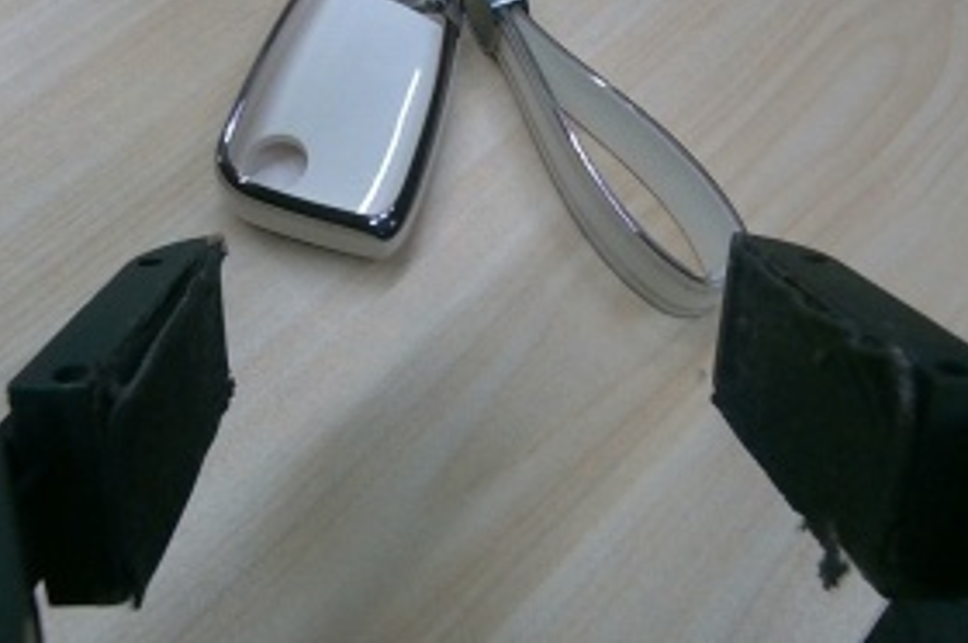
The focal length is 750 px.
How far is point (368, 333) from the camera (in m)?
0.147
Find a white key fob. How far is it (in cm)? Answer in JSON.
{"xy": [326, 150], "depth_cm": 15.1}
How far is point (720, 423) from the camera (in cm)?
14.2
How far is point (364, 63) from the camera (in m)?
0.161
